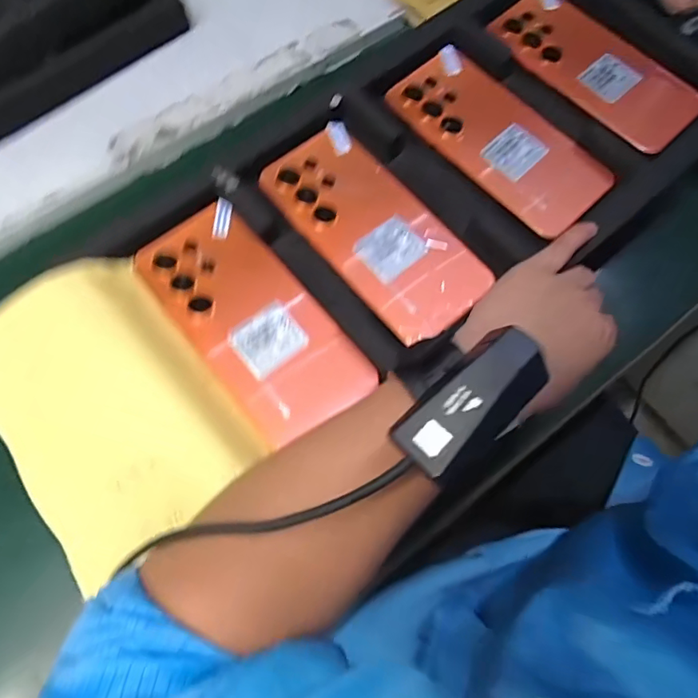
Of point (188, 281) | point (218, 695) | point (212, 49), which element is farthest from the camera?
point (212, 49)

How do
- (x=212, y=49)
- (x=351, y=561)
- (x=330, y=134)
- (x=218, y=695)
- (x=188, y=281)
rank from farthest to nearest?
(x=212, y=49) > (x=330, y=134) > (x=188, y=281) > (x=351, y=561) > (x=218, y=695)

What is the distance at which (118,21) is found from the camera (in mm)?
465

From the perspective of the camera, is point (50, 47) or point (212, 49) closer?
point (50, 47)

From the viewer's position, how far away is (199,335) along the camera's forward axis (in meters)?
0.334

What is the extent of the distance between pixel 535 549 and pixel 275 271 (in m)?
0.331

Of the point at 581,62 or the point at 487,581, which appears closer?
the point at 581,62

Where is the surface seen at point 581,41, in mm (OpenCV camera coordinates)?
(185, -245, 417)

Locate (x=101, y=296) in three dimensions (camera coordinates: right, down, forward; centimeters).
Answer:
(-15.7, -3.3, 33.3)

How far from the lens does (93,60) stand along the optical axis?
477mm

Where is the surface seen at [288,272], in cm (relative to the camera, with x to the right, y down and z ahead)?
(-4.0, -5.1, 34.8)

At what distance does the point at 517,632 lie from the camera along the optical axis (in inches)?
9.24

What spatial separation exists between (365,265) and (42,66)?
35.4cm

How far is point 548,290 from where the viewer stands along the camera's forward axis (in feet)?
1.005

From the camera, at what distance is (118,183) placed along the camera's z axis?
46.3 centimetres

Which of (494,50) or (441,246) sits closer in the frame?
(441,246)

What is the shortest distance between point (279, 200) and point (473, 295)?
0.490 feet

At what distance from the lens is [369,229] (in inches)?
14.31

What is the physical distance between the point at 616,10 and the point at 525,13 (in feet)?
0.254

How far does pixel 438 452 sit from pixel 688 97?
0.371m

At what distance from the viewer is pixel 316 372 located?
1.073ft

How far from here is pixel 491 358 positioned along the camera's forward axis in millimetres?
218

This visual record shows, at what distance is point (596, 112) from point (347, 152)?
0.195 meters
